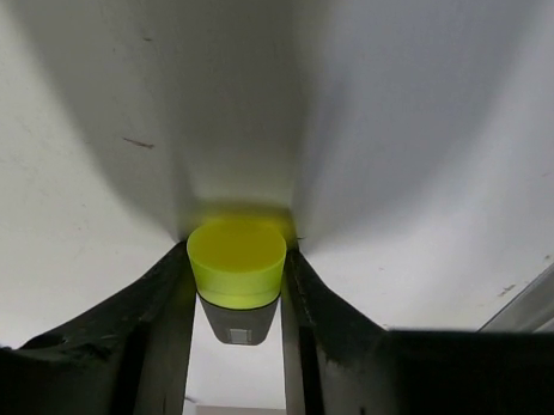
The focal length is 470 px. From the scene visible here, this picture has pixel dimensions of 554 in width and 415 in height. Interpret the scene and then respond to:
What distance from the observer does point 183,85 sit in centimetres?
8.5

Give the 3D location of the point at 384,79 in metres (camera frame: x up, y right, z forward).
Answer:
(0.022, 0.019, 0.082)

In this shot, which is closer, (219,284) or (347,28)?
(347,28)

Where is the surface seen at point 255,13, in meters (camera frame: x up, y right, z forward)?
(0.029, -0.003, 0.071)

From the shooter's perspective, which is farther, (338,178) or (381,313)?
(381,313)

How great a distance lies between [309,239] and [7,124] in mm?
86

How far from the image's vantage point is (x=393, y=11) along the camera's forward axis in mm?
70

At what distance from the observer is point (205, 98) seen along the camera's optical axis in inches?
3.47

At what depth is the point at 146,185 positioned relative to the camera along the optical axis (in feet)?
0.386

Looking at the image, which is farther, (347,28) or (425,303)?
(425,303)

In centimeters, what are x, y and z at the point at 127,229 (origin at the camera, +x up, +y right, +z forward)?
(-0.7, -4.5, 14.1)

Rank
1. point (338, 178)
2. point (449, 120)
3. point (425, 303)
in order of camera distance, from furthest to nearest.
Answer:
point (425, 303), point (338, 178), point (449, 120)

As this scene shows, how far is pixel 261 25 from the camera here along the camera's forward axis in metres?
0.073

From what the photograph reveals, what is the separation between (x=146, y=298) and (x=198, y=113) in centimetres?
3.9

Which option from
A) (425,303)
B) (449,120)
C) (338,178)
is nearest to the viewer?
(449,120)

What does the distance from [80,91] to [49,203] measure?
0.053m

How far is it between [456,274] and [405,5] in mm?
119

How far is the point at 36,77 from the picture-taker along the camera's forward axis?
0.084 metres

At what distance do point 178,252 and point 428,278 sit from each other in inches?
3.59

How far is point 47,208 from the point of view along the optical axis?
5.17 inches

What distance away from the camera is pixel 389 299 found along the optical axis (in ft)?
0.637

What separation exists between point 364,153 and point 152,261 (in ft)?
0.308

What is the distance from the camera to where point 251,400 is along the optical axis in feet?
1.805
